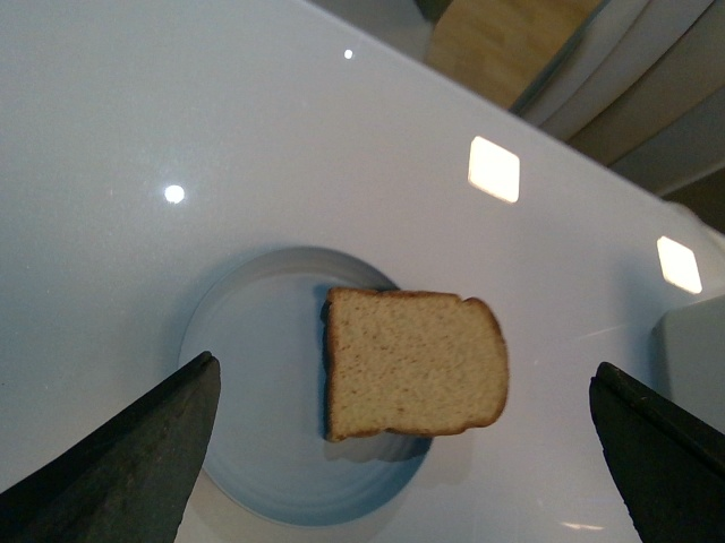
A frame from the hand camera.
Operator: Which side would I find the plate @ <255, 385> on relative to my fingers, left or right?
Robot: Left for the plate @ <255, 385>.
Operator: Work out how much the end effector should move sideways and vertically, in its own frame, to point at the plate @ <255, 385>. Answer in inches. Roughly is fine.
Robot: You'd move 3 inches to the left and 6 inches down.
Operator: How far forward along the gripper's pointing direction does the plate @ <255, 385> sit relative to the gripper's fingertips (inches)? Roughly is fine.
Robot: 6 inches.
